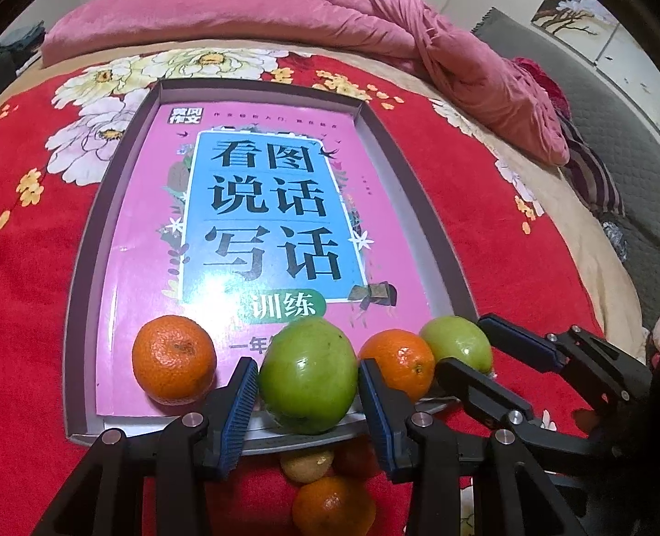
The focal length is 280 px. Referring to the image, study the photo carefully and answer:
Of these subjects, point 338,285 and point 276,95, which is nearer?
point 338,285

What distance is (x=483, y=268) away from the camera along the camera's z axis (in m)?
0.24

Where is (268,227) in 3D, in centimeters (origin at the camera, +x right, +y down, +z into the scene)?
(-4.0, -2.6, 18.1)

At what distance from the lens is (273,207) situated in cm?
19.2

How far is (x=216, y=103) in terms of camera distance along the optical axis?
0.24 m

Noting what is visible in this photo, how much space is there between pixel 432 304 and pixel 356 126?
21.4cm

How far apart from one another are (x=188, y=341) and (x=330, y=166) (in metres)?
0.19

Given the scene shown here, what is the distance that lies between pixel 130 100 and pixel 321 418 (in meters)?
0.35

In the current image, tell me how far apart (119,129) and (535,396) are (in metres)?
0.46

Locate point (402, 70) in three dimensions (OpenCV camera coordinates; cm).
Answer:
(20.1, -52.9, 60.3)

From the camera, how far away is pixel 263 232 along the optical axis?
7.02 inches

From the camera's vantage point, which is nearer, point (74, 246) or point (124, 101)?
point (74, 246)

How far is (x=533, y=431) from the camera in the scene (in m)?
0.08

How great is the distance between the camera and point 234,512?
0.308 ft

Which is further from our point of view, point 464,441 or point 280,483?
point 280,483

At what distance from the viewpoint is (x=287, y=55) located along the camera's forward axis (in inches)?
13.07

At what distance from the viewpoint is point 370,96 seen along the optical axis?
351 millimetres

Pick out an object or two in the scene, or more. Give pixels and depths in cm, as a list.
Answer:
- larger green apple [309, 387]: 10.0 cm
- shallow purple-grey box [86, 272]: 10.6 cm
- pink book [270, 208]: 19.0 cm
